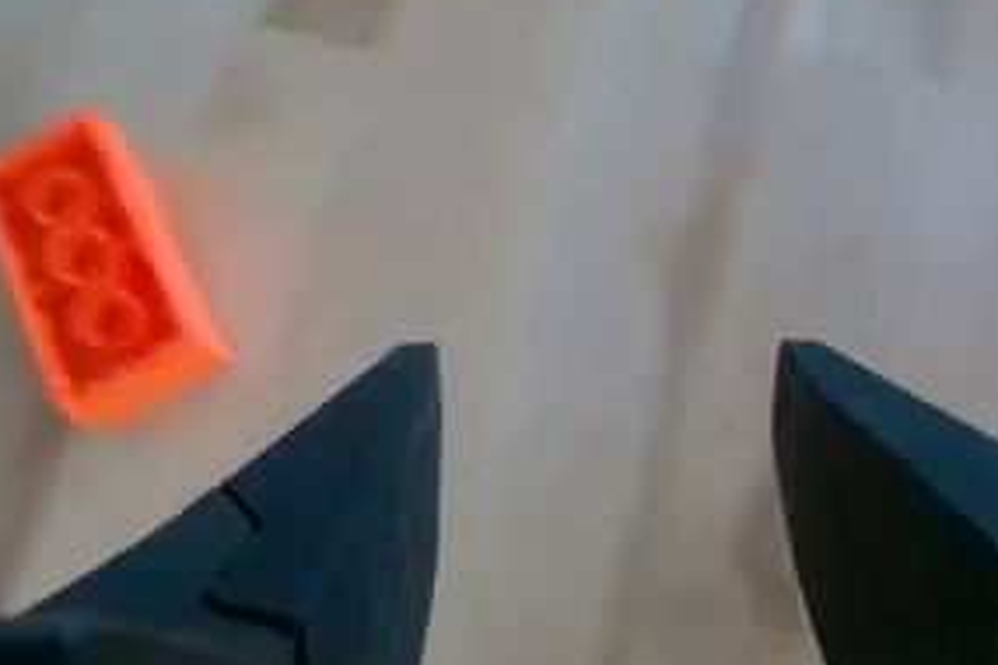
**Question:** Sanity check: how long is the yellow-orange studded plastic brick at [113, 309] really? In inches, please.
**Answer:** About 2.6 in

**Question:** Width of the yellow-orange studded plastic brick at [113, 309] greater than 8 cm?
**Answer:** No

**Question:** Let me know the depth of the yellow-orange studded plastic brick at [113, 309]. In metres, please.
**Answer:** About 0.243 m

